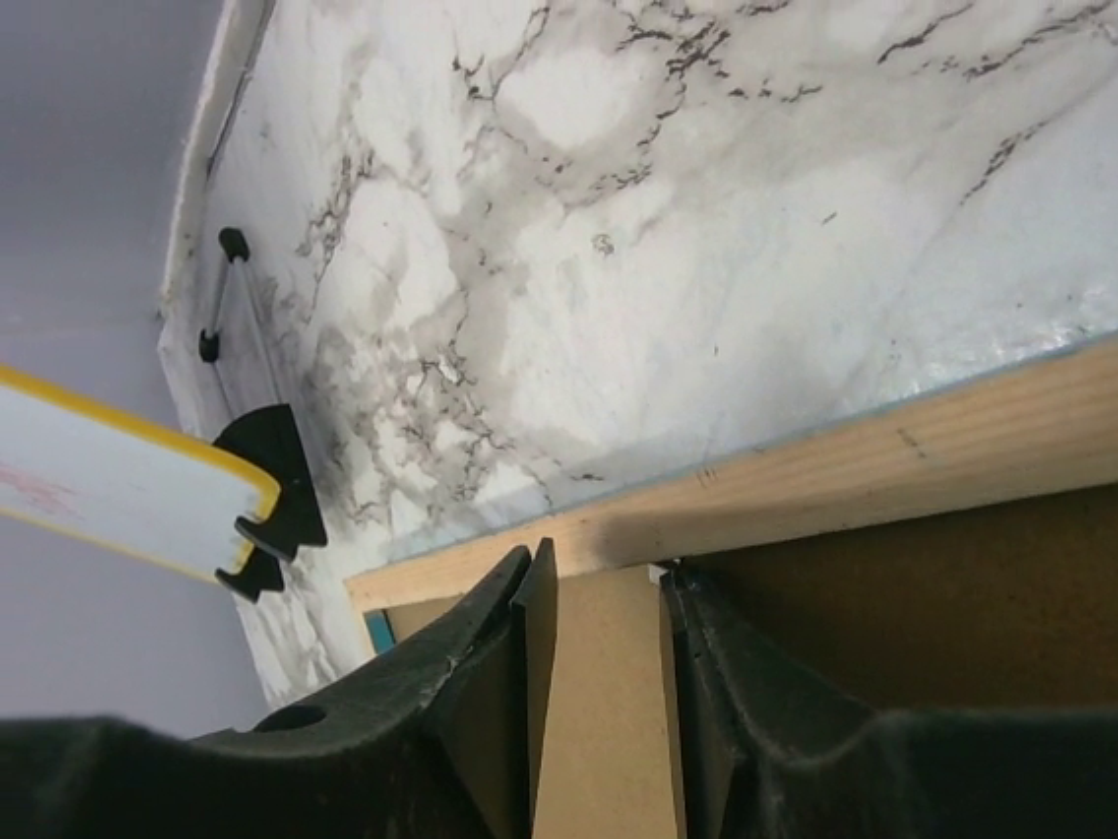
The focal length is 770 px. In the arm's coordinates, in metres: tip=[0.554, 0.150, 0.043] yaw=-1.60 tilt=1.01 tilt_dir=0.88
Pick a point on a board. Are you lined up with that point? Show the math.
Board: pixel (99, 473)
Going straight down, the gripper lands at: (701, 545)
Gap right in the image ≈ -0.305 m
Gap up in the image ≈ -0.039 m (measured in the arm's xy plane; from this camera angle, the point appears above the landing spot)
Image right, in the arm's axes = (cos(yaw), sin(yaw)) = (cos(-1.60), sin(-1.60)) = (-0.029, -1.000)
Image up, in the arm's axes = (-sin(yaw), cos(yaw)) = (1.000, -0.029)
Move = gap right × image right + gap up × image up = -0.305 × (-0.029, -1.000) + (-0.039) × (1.000, -0.029) = (-0.030, 0.306) m
Goal = tip + move = (0.554, 0.150) + (-0.030, 0.306) = (0.524, 0.456) m
Length of the move = √((-0.030)² + 0.306²) = 0.307 m
Lined up (within 0.02 m)? 0.307 ≥ 0.02, so no
